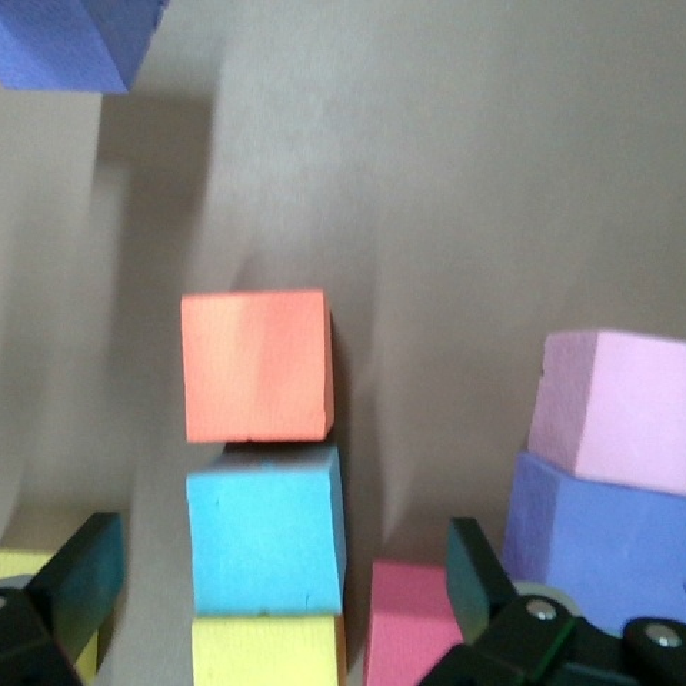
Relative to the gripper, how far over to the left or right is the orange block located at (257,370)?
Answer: Left 0.016 metres
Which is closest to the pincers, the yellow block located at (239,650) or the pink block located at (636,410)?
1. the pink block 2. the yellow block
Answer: 2
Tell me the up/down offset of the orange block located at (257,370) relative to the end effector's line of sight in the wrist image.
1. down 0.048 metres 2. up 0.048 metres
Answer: 2
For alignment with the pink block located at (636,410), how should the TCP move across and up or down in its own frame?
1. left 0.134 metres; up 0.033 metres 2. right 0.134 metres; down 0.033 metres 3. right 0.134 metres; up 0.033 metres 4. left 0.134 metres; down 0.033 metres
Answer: 3
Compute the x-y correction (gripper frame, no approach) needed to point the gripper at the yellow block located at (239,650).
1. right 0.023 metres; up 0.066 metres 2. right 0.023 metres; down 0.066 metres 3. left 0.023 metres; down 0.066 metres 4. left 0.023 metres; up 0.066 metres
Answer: 3
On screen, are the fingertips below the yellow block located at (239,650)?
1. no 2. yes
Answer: 1
